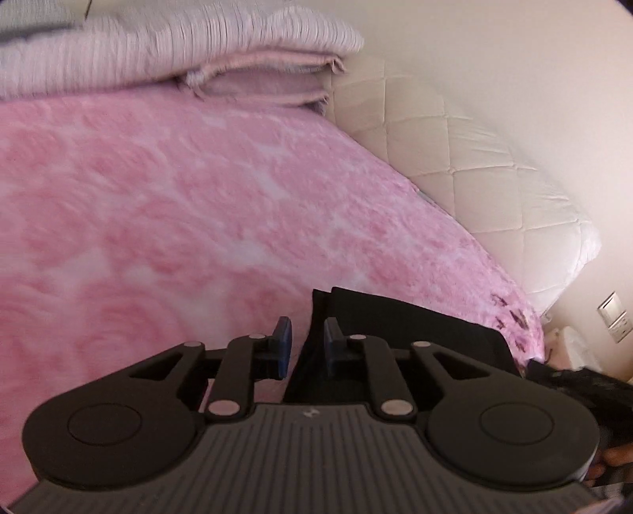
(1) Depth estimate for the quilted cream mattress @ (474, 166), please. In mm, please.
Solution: About 622 mm.
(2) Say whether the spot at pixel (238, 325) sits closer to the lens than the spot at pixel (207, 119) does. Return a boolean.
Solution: True
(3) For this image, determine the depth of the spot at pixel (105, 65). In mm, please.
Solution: About 353 mm.
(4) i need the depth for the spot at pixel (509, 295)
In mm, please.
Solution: About 500 mm.
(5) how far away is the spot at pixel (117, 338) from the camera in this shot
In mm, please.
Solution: About 172 mm.
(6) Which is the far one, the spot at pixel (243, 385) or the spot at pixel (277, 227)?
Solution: The spot at pixel (277, 227).
